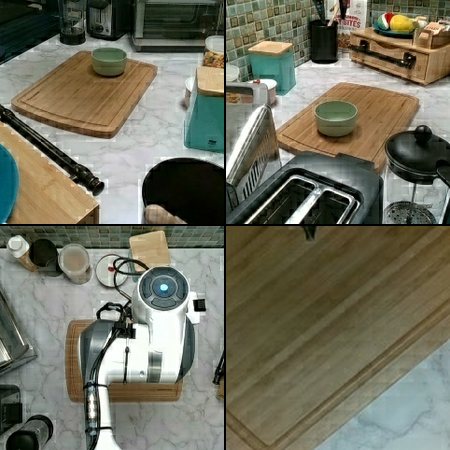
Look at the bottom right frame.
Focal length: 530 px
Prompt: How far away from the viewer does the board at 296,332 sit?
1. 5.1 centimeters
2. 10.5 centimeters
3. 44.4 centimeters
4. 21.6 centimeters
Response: 3

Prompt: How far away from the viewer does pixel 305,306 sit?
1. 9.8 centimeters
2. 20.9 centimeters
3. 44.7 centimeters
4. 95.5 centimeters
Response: 3

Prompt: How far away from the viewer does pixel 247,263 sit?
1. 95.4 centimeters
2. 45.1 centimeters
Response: 2

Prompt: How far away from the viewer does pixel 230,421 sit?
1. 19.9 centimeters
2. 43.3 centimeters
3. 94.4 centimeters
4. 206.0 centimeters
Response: 2

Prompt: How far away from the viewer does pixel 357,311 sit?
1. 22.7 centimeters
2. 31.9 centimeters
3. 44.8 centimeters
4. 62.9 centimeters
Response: 3

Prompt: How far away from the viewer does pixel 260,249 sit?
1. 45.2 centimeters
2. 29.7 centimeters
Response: 1

